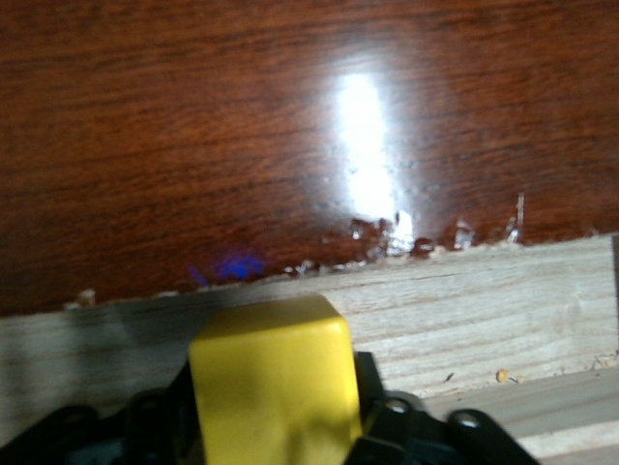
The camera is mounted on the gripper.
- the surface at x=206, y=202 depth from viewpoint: 8cm
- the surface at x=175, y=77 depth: 8cm
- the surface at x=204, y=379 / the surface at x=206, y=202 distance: 6cm
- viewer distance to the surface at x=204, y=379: 11cm
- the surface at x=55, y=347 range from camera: 15cm
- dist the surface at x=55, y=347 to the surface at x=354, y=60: 16cm
